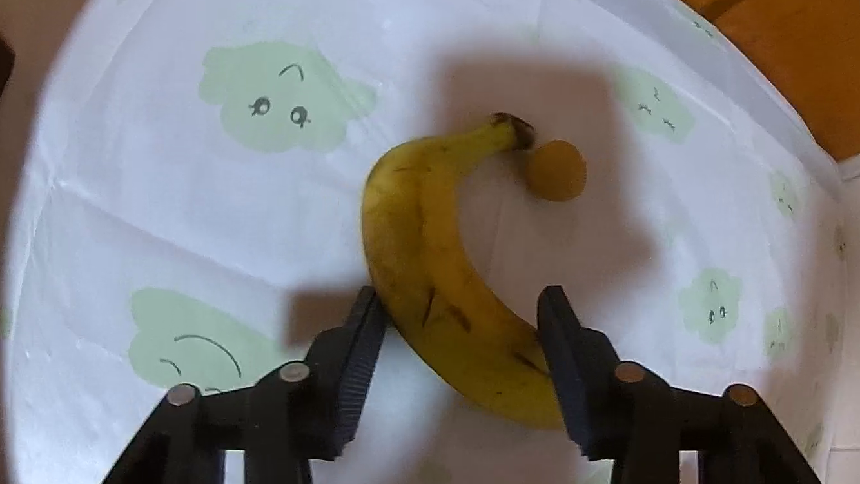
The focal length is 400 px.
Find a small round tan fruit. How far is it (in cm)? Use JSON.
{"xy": [557, 170], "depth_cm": 14.8}
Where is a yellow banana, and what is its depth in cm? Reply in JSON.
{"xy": [436, 270], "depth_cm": 10.7}
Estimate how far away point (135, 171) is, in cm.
10.5
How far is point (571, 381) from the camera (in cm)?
8.0
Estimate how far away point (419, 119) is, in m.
0.150
